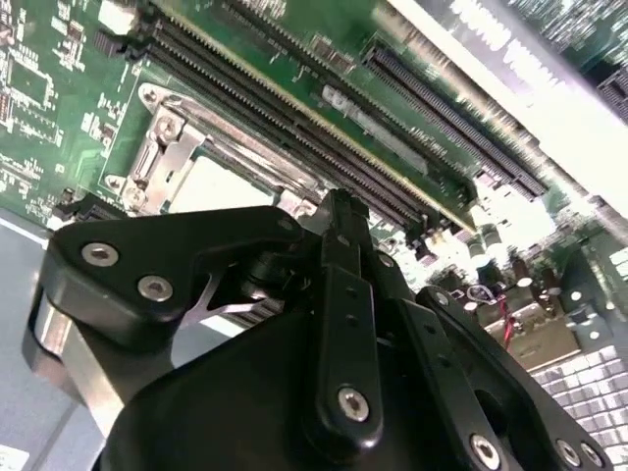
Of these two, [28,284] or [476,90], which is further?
[28,284]

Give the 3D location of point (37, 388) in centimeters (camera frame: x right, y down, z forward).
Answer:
(-12.8, 7.3, 18.0)

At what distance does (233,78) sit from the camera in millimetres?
145

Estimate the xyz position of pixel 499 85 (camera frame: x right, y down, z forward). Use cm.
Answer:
(3.4, -2.7, 7.0)

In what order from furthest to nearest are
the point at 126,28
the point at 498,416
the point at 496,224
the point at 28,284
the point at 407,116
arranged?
the point at 28,284
the point at 496,224
the point at 407,116
the point at 126,28
the point at 498,416

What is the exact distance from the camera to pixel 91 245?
0.242ft

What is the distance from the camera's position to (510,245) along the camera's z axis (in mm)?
183

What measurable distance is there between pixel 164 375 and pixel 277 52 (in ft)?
0.34

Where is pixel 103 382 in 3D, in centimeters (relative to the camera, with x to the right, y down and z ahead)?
(-3.6, 2.6, 6.6)

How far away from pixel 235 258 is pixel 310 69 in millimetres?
75

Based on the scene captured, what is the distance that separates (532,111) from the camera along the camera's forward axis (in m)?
0.07

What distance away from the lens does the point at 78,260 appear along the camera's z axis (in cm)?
6.9

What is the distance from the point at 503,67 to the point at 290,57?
3.17 inches

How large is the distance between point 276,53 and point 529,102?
8.3cm

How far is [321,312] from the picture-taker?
84mm

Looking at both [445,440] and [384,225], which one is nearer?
[445,440]

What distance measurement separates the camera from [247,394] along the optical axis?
0.215 ft

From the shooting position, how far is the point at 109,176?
0.616ft

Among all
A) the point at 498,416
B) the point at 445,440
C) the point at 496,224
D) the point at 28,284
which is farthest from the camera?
the point at 28,284

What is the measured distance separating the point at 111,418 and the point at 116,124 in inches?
5.50

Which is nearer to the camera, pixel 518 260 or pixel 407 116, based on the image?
pixel 407 116

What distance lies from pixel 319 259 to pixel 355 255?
13mm

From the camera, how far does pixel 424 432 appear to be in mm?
72
